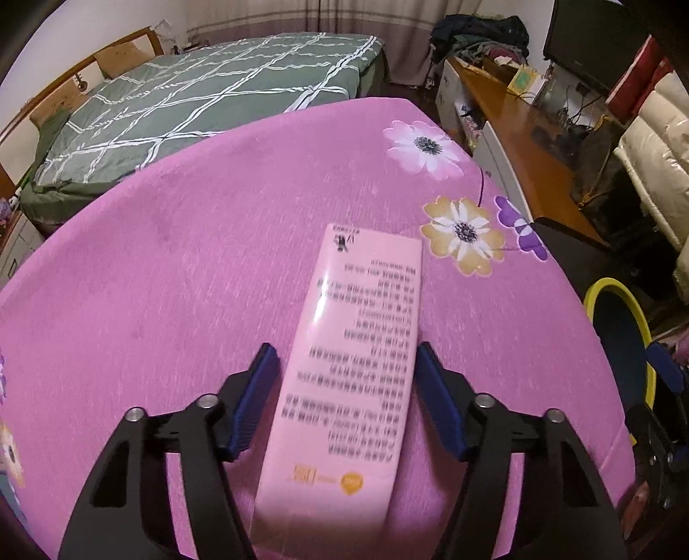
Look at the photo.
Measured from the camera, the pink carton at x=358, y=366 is 7.7 cm away.
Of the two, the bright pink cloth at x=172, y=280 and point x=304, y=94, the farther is point x=304, y=94.
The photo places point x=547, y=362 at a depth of 12.6 cm.
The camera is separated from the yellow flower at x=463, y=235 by 16.3 cm.
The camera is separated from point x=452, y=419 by 6.9 cm.
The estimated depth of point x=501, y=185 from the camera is 62.5 cm.
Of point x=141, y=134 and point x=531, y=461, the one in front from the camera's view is point x=531, y=461.
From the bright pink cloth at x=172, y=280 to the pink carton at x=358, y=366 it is 12.2 cm.
